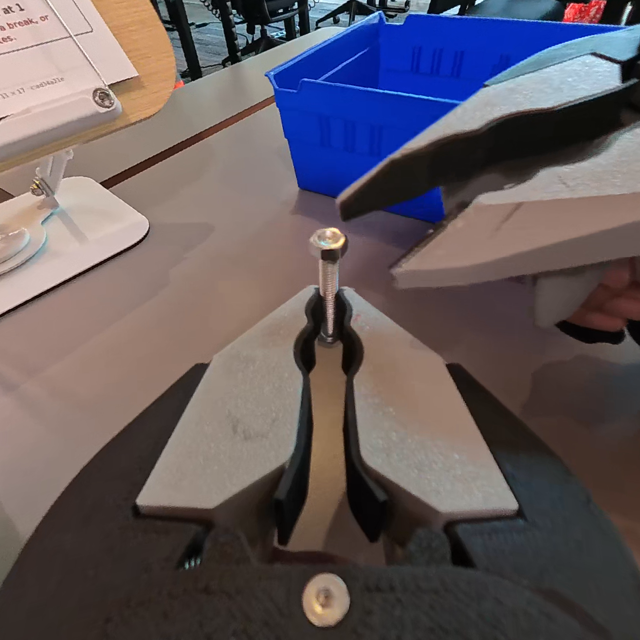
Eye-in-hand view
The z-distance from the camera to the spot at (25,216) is 378 mm.
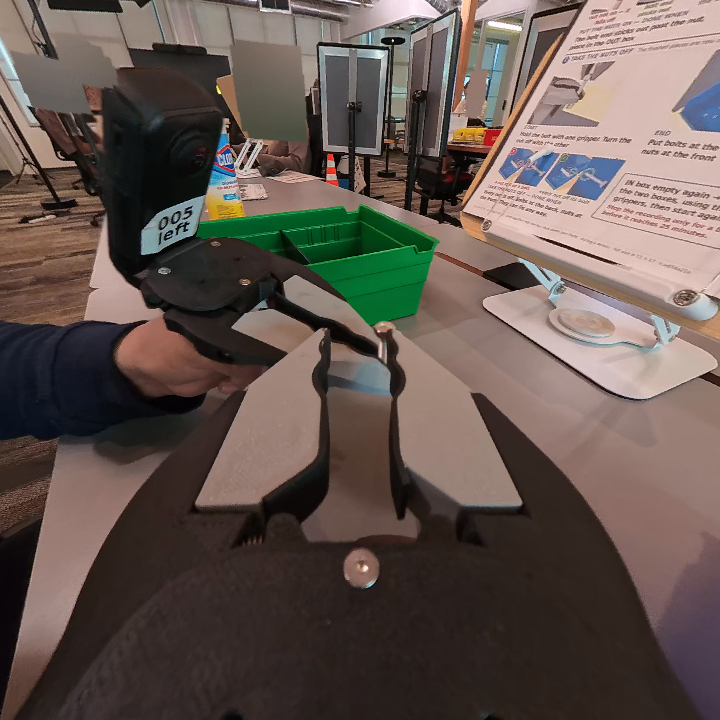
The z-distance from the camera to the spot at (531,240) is 300 mm.
